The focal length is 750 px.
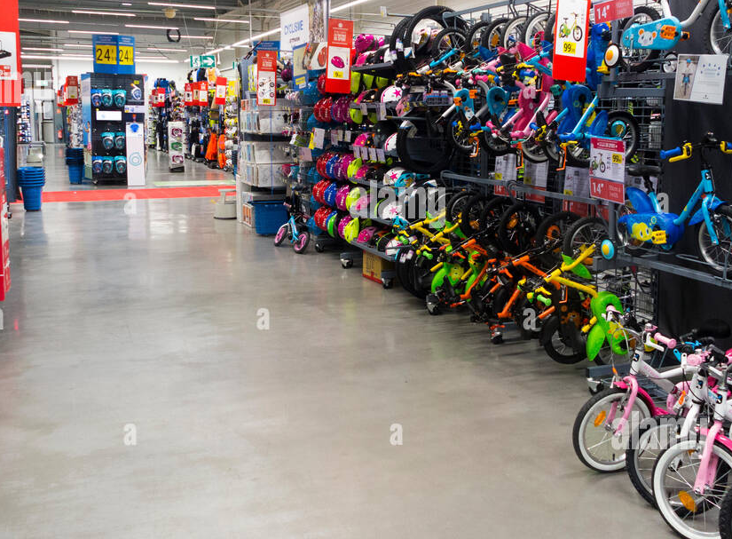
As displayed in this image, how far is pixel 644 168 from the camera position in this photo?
463 centimetres

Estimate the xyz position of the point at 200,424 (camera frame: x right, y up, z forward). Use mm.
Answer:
(-969, -903, 4478)

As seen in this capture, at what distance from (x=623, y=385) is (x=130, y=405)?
2962mm

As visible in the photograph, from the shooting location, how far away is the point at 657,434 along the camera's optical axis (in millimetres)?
3475

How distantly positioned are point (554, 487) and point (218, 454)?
1.75 meters

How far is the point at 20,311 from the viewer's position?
23.1 ft

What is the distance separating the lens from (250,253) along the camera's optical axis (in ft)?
32.8

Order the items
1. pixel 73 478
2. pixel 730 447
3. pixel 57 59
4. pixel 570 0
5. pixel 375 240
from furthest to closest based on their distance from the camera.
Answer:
pixel 57 59 → pixel 375 240 → pixel 570 0 → pixel 73 478 → pixel 730 447

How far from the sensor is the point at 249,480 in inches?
148

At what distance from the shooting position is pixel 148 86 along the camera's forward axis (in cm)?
3374

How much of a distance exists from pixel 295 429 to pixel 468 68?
3497 millimetres

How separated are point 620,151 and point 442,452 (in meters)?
2.08

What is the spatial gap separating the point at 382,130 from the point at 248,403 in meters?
4.12

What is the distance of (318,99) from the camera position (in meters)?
9.78

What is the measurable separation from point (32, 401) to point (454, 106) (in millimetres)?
3949

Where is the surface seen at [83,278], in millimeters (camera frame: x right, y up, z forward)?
(-3078, -93, 8356)

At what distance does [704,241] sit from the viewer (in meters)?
4.35

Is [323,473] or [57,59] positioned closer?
[323,473]

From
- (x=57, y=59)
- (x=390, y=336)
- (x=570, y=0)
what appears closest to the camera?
(x=570, y=0)

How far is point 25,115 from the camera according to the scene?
1245 inches

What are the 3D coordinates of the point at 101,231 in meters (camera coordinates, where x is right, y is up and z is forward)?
(-4.04, 0.59, 11.66)

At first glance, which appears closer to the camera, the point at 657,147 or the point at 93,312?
the point at 657,147

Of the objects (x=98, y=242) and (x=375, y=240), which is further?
(x=98, y=242)
